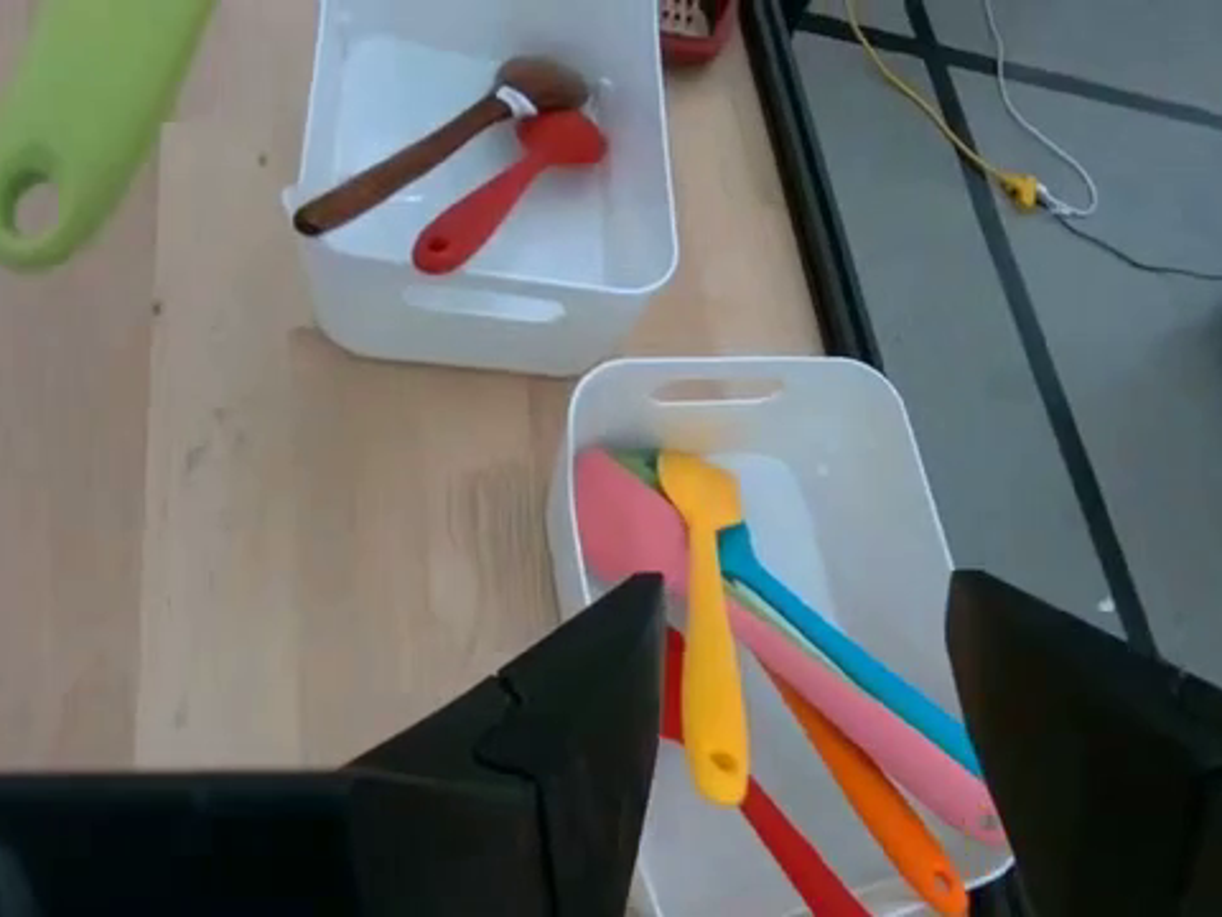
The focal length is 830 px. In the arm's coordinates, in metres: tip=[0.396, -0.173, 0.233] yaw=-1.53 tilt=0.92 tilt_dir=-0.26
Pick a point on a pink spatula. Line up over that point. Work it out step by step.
Pink spatula: pixel (632, 533)
Going straight down, the gripper lands at: (521, 805)
Gap right in the image ≈ 0.024 m
Gap up in the image ≈ 0.094 m
Image right, in the arm's axes = (cos(yaw), sin(yaw)) = (cos(-1.53), sin(-1.53)) = (0.041, -0.999)
Image up, in the arm's axes = (-sin(yaw), cos(yaw)) = (0.999, 0.041)
Move = gap right * image right + gap up * image up = 0.024 * (0.041, -0.999) + 0.094 * (0.999, 0.041) = (0.095, -0.020) m
New position = tip + move = (0.396, -0.173) + (0.095, -0.020) = (0.491, -0.193) m
Distance to move = sqrt(0.095^2 + (-0.020)^2) = 0.097 m
Lined up before moving (within 0.02 m)? 0.097 >= 0.02, so no
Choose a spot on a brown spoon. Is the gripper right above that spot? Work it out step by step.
Brown spoon: pixel (553, 87)
Going straight down, the gripper lands at: (521, 805)
Gap right in the image ≈ -0.032 m (as if seen from straight overhead; perspective puts the point's pixel right of the landing spot)
Gap up in the image ≈ 0.318 m
Image right, in the arm's axes = (cos(yaw), sin(yaw)) = (cos(-1.53), sin(-1.53)) = (0.041, -0.999)
Image up, in the arm's axes = (-sin(yaw), cos(yaw)) = (0.999, 0.041)
Move = gap right * image right + gap up * image up = -0.032 * (0.041, -0.999) + 0.318 * (0.999, 0.041) = (0.316, 0.045) m
New position = tip + move = (0.396, -0.173) + (0.316, 0.045) = (0.712, -0.128) m
Distance to move = sqrt(0.316^2 + 0.045^2) = 0.319 m
Lined up (within 0.02 m)? 0.319 >= 0.02, so no
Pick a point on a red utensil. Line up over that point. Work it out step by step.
Red utensil: pixel (813, 880)
Going straight down, the gripper lands at: (521, 805)
Gap right in the image ≈ 0.079 m
Gap up in the image ≈ -0.025 m
Image right, in the arm's axes = (cos(yaw), sin(yaw)) = (cos(-1.53), sin(-1.53)) = (0.041, -0.999)
Image up, in the arm's axes = (-sin(yaw), cos(yaw)) = (0.999, 0.041)
Move = gap right * image right + gap up * image up = 0.079 * (0.041, -0.999) + (-0.025) * (0.999, 0.041) = (-0.022, -0.080) m
New position = tip + move = (0.396, -0.173) + (-0.022, -0.080) = (0.374, -0.253) m
Distance to move = sqrt((-0.022)^2 + (-0.080)^2) = 0.083 m
Lined up before moving (within 0.02 m)? 0.083 >= 0.02, so no
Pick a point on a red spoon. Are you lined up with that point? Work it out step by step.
Red spoon: pixel (563, 141)
Going straight down, the gripper lands at: (521, 805)
Gap right in the image ≈ -0.023 m (as if seen from straight overhead; perspective puts the point's pixel right of the landing spot)
Gap up in the image ≈ 0.288 m
Image right, in the arm's axes = (cos(yaw), sin(yaw)) = (cos(-1.53), sin(-1.53)) = (0.041, -0.999)
Image up, in the arm's axes = (-sin(yaw), cos(yaw)) = (0.999, 0.041)
Move = gap right * image right + gap up * image up = -0.023 * (0.041, -0.999) + 0.288 * (0.999, 0.041) = (0.287, 0.035) m
New position = tip + move = (0.396, -0.173) + (0.287, 0.035) = (0.683, -0.138) m
Distance to move = sqrt(0.287^2 + 0.035^2) = 0.289 m
Lined up (within 0.02 m)? 0.289 >= 0.02, so no
